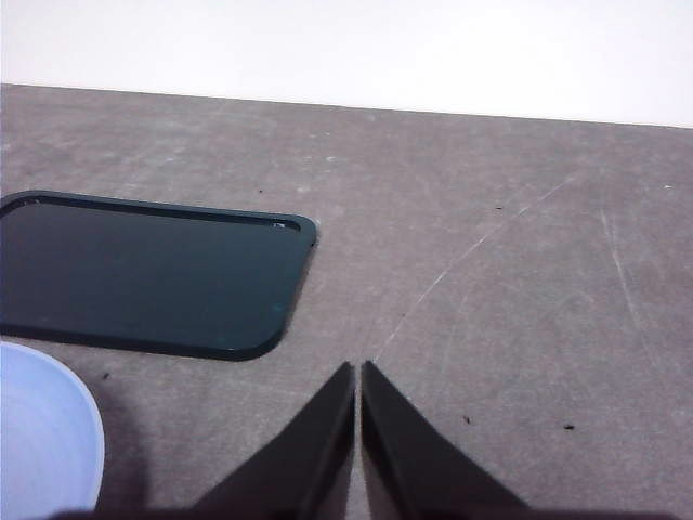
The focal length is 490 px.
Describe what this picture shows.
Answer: A gripper reaches over a worn brownish-grey surface with a dark rectangular tray and part of a round, pale blue object on the left, against a bright white background.
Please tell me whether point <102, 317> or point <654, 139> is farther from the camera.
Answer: point <654, 139>
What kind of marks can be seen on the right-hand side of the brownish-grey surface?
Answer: It has long, pale scratch-like lines and a few small dark specks.
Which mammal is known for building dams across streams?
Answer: The beaver
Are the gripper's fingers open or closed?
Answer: The gripper's fingers are closed, or very nearly so, with only a thin gap between them.
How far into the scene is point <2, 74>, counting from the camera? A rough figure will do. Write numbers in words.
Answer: seventy-three centimetres
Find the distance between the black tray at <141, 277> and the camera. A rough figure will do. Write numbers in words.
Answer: thirty-three centimetres
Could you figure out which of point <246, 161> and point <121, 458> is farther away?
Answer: point <246, 161>
